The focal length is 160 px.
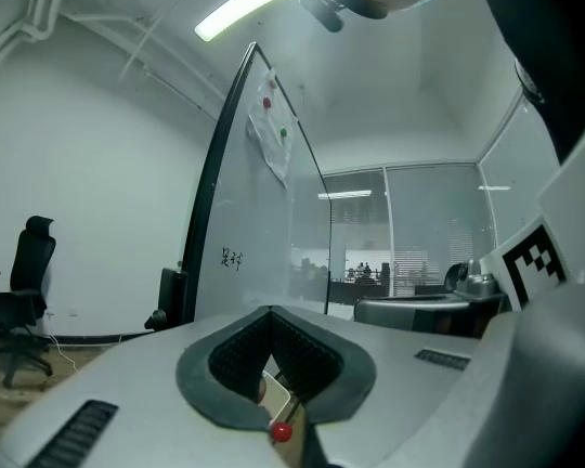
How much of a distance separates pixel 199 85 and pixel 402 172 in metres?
2.85

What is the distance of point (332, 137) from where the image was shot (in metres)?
2.12

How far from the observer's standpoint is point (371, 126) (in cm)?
191.5

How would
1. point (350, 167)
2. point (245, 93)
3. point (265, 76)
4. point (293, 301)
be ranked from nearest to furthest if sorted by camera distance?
point (245, 93) → point (265, 76) → point (293, 301) → point (350, 167)

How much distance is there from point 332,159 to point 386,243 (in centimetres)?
124.9

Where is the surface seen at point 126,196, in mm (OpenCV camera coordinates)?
(-1670, -369, 1136)

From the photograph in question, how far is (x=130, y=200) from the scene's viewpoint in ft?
3.88

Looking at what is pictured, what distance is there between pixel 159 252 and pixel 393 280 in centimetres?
261.5

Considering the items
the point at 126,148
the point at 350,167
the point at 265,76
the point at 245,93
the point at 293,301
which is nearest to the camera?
the point at 245,93

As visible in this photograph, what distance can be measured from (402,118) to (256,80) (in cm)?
249.1

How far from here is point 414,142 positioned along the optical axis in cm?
167.5

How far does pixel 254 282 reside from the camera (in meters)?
0.29

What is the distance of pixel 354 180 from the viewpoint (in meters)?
1.94

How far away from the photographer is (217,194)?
0.651ft

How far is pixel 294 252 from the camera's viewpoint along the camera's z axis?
1.626ft

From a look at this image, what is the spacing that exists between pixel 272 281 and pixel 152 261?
6.054 feet

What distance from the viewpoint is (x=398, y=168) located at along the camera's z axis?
68.84 inches

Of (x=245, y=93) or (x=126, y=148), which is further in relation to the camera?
(x=126, y=148)

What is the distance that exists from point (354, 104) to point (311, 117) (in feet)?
2.32

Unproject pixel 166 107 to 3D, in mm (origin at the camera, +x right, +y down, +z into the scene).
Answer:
(-1577, -1634, 1382)

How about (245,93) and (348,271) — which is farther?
(348,271)

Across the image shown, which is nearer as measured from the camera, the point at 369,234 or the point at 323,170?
the point at 369,234

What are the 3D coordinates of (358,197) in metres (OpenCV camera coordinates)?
(0.795, -0.430, 1.901)
